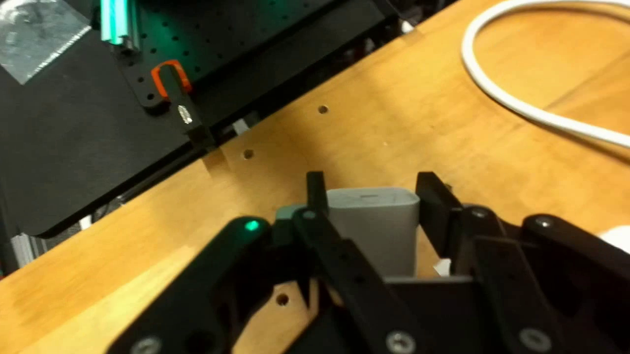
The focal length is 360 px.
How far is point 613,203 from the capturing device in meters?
0.282

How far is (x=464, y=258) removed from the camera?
110mm

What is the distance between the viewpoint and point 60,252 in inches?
12.55

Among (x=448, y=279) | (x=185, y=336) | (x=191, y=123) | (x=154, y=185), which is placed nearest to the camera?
(x=185, y=336)

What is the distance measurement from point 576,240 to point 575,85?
28.0cm

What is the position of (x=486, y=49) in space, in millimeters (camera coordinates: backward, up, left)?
(-351, 126, -165)

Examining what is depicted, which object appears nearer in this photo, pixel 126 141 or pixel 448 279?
pixel 448 279

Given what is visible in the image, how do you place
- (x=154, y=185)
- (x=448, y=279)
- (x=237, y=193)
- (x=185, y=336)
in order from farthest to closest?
(x=154, y=185) → (x=237, y=193) → (x=448, y=279) → (x=185, y=336)

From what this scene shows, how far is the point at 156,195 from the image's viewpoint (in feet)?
1.081

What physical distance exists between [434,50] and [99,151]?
344 mm

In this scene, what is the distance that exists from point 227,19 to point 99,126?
0.172 m

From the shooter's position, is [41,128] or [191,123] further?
[41,128]

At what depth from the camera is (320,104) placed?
350mm

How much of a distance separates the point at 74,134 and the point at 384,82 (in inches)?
12.37

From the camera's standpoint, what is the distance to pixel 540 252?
0.377 feet

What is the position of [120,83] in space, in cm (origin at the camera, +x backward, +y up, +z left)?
(-38.2, 10.0, 20.7)

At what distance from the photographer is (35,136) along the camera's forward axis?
0.369m

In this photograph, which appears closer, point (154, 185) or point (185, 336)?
point (185, 336)

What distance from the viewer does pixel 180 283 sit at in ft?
0.298

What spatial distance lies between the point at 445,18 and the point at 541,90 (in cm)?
11.9

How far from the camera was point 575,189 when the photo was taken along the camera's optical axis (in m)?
0.289

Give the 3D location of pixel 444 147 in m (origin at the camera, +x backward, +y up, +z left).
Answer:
(-0.317, 0.027, -0.113)

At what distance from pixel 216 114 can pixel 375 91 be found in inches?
6.18
